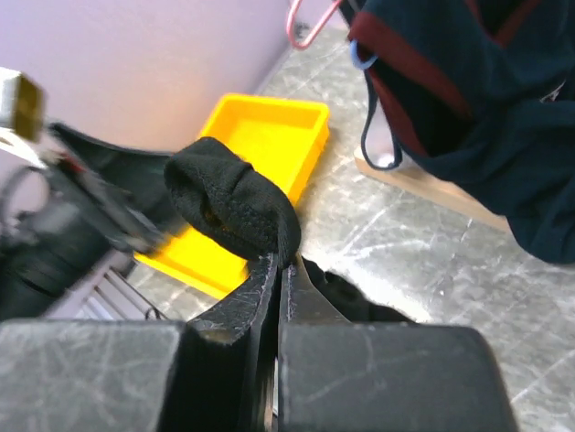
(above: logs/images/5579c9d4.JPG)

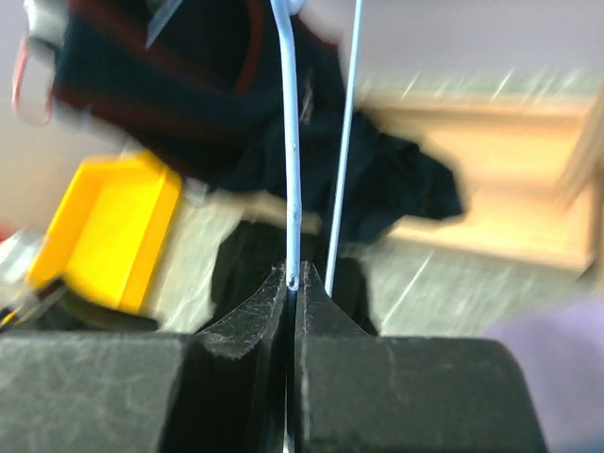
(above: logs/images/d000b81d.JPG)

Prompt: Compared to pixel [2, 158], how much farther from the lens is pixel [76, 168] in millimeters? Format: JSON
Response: {"answer_mm": 128}

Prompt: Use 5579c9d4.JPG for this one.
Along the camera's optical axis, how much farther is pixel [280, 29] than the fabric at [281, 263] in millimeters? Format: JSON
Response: {"answer_mm": 722}

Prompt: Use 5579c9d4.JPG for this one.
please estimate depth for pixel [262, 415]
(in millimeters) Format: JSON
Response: {"answer_mm": 73}

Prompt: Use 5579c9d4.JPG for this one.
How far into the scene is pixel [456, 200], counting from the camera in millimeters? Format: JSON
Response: {"answer_mm": 492}

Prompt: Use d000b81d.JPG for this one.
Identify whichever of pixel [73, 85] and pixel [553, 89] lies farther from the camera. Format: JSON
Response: {"answer": "pixel [553, 89]"}

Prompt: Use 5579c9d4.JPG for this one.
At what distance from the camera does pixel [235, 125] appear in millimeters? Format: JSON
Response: {"answer_mm": 768}

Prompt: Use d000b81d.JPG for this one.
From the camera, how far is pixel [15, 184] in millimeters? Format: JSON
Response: {"answer_mm": 712}

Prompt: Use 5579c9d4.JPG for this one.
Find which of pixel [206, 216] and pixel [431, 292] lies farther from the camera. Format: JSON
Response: {"answer": "pixel [431, 292]"}

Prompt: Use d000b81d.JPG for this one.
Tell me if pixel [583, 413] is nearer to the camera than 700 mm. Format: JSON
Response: {"answer": true}

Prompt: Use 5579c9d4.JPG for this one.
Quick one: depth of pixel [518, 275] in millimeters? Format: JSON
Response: {"answer_mm": 456}

